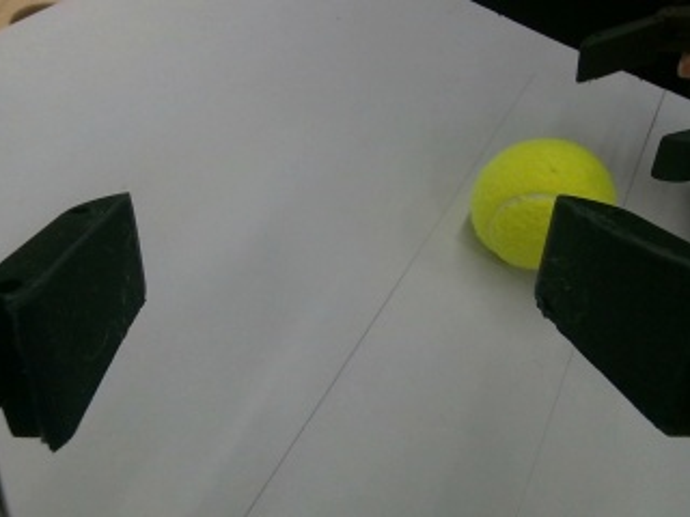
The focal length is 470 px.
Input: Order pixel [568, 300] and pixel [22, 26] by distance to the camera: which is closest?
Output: Pixel [568, 300]
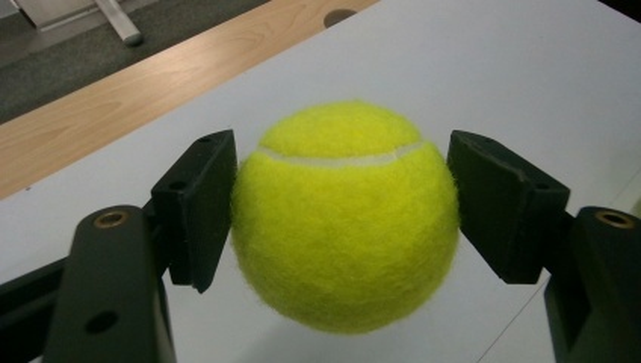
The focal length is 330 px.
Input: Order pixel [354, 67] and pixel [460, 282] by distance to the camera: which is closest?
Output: Pixel [460, 282]
